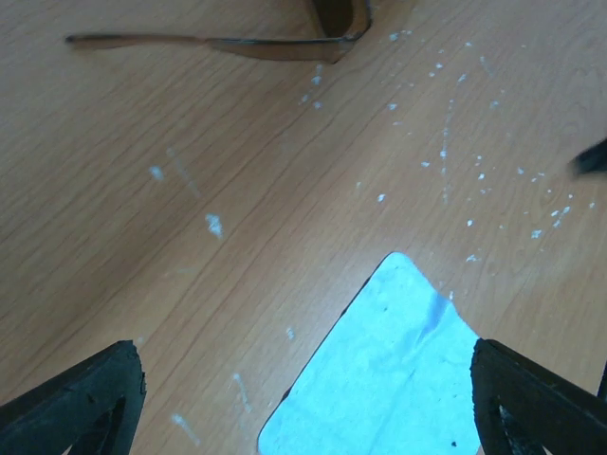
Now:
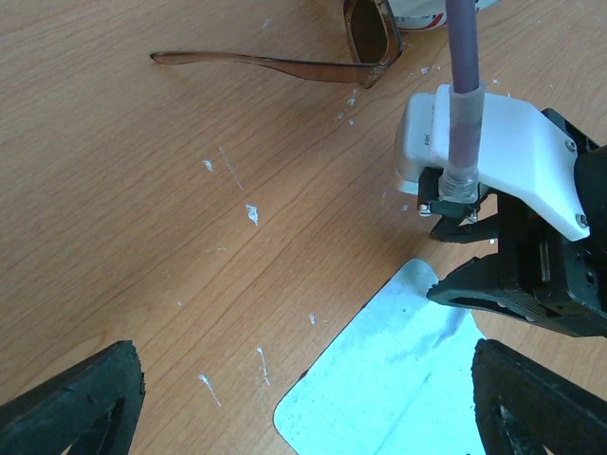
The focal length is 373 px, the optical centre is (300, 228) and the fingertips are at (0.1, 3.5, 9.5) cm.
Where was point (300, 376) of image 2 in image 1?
[282, 397]
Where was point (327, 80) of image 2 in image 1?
[288, 58]
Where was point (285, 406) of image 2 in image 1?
[269, 430]
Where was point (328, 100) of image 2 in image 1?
[290, 80]
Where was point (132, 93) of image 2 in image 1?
[49, 90]
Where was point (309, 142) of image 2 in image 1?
[272, 133]
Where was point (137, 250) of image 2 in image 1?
[80, 287]
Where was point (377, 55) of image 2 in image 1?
[343, 23]
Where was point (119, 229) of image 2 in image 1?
[54, 265]
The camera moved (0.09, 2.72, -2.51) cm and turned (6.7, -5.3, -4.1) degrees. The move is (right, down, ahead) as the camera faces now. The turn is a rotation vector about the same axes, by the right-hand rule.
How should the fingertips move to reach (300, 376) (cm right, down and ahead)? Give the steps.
In image 1: (282, 397)
Lens distortion: small
Without the rotation = (282, 397) rotated by (-6.7, 5.3, 4.1) degrees = (302, 452)
Shift in y = 452 - 376 = 76 px
Pixels from centre = 452 - 228 = 224 px
Depth = (focal length * move down - pixels from centre * move ahead) / shift = (373 * 2.72 - 224 * (-2.51)) / 76 = (1014.56 - (-562.24)) / 76 = 1576.8 / 76 = 20.7 cm
Right of the camera = (x - centre x) * depth / focal length = (300 - 300) * 20.7 / 373 = 0.0 cm
Down from the camera = (y - centre y) * depth / focal length = (376 - 228) * 20.7 / 373 = 8.2 cm
Offset = (right, down, depth) - fingertips = (0.0, 8.2, 20.7) - (0.1, 3.5, 9.5) = (-0.1, 4.7, 11.2) cm
Would closing now pinch that exact spot? no
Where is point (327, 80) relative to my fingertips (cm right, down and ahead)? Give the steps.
In image 1: (288, 58)
Lens distortion: small
Without the rotation = (288, 58) rotated by (-6.7, 5.3, 4.1) degrees = (332, 109)
Shift in y = 109 - 80 = 29 px
Pixels from centre = 109 - 228 = -119 px
Depth = (focal length * move down - pixels from centre * move ahead) / shift = (373 * 2.72 - (-119) * (-2.51)) / 29 = (1014.56 - 298.69) / 29 = 715.87 / 29 = 24.7 cm
Right of the camera = (x - centre x) * depth / focal length = (327 - 300) * 24.7 / 373 = 1.8 cm
Down from the camera = (y - centre y) * depth / focal length = (80 - 228) * 24.7 / 373 = -9.8 cm
Offset = (right, down, depth) - fingertips = (1.8, -9.8, 24.7) - (0.1, 3.5, 9.5) = (1.7, -13.3, 15.2) cm
Would closing now pinch that exact spot? no
